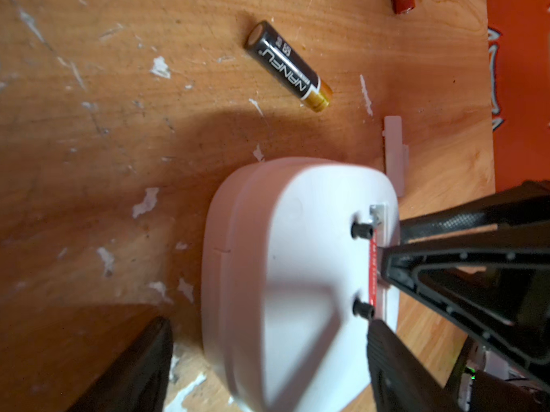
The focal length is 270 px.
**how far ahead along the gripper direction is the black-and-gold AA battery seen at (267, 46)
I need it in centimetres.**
approx. 6.2 cm

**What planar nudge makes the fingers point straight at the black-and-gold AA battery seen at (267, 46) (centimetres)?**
0.1 cm to the left, 8.4 cm up

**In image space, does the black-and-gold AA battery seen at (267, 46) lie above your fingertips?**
yes

